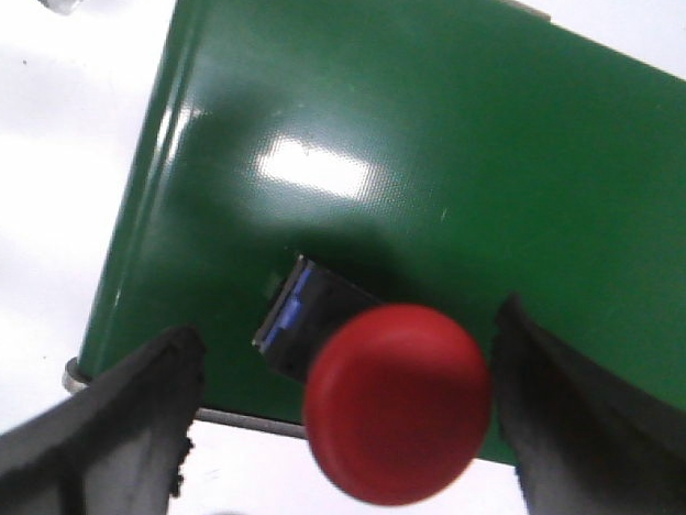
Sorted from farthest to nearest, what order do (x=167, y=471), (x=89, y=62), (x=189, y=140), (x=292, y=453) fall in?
(x=292, y=453) → (x=89, y=62) → (x=189, y=140) → (x=167, y=471)

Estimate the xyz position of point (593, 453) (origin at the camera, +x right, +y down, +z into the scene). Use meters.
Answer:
(0.038, 0.030, 0.083)

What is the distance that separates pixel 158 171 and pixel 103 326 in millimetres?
50

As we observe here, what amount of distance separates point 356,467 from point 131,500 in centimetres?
4.1

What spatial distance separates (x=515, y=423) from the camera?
113mm

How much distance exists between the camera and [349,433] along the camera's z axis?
0.348ft

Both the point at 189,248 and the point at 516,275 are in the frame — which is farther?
the point at 516,275

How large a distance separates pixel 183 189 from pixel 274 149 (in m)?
0.030

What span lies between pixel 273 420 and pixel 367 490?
7.9 centimetres

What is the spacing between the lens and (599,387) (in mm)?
87

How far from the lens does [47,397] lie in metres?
0.234

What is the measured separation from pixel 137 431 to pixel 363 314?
0.047 m

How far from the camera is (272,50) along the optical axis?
160 millimetres

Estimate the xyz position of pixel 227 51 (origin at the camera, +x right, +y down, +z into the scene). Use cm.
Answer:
(-3.4, -6.1, 15.7)

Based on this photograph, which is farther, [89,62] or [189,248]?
[89,62]

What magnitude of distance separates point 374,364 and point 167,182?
92 millimetres

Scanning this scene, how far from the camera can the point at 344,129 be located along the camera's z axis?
0.553 feet

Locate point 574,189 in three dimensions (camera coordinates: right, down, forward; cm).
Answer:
(8.1, -2.4, 18.7)

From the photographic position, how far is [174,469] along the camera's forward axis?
0.111 metres

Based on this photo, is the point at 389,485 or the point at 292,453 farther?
the point at 292,453

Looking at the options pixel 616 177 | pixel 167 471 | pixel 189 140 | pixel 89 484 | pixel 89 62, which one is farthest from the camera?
pixel 89 62

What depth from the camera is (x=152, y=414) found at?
98mm

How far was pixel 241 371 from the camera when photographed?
0.580 ft
